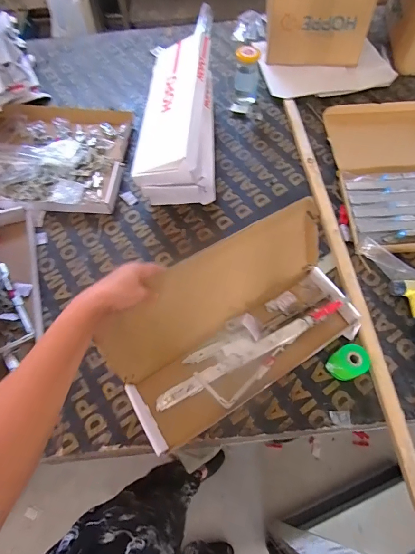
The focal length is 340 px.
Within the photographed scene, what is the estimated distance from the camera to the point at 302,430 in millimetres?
574

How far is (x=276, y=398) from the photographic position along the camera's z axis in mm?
590

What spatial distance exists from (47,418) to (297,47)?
1041 millimetres

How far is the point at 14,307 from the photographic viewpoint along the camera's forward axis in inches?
26.30

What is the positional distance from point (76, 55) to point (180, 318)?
986 millimetres

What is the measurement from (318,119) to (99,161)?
58.0cm

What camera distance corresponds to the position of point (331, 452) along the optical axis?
4.236ft

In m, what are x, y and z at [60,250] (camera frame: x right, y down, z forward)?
(-0.321, -0.057, 0.741)

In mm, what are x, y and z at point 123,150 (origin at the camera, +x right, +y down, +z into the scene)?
(-209, -313, 845)

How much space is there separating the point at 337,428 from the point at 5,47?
3.729 feet

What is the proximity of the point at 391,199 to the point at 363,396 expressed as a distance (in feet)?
1.392

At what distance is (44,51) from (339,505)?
179.5 cm

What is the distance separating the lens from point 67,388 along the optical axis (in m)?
0.393

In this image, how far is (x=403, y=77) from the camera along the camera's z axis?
951mm

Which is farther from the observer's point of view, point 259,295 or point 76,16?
point 76,16

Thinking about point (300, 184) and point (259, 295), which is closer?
point (259, 295)

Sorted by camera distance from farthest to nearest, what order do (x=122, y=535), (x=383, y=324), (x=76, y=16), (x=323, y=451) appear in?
(x=76, y=16)
(x=323, y=451)
(x=383, y=324)
(x=122, y=535)

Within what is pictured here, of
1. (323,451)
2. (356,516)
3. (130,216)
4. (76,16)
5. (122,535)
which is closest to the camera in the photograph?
(122,535)

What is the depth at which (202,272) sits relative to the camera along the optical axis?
556 mm

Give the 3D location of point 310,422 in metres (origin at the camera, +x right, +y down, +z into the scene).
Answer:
(0.175, 0.247, 0.579)

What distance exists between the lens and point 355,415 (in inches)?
23.31

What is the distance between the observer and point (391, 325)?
2.106 feet

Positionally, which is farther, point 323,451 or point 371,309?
point 323,451
